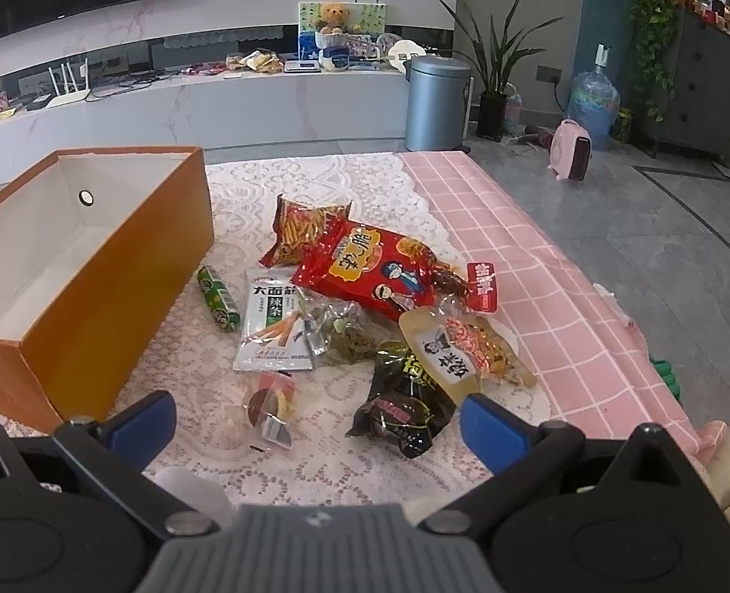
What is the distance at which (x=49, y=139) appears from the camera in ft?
4.838

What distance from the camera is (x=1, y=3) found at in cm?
110.3

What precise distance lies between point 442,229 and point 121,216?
40.6cm

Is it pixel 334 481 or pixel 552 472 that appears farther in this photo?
pixel 334 481

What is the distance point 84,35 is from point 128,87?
1.267 ft

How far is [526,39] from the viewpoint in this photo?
1.978 m

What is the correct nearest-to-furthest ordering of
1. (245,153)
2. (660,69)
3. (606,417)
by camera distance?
(606,417), (245,153), (660,69)

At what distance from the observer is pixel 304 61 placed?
175.8 cm

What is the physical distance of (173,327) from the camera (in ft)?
1.273

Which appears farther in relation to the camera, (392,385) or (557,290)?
(557,290)

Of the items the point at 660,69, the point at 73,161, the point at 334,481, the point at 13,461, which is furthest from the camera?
the point at 660,69

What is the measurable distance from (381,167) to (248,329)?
0.399 m

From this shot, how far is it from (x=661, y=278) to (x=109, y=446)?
1.581m

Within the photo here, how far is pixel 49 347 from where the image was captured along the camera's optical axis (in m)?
0.233

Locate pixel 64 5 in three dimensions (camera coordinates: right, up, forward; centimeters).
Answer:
(-124.0, 125.4, 124.5)

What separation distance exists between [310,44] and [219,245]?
64.99 inches

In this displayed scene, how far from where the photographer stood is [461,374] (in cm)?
32.7

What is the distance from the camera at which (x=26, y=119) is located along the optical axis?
1376mm

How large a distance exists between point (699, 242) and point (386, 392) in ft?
6.093

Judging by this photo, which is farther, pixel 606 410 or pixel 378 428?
pixel 606 410

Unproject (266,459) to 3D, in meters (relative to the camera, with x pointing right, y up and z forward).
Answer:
(-0.069, -0.118, 0.299)

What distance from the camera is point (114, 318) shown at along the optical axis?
12.17 inches

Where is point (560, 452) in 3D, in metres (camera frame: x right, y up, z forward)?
(0.040, -0.032, 0.080)
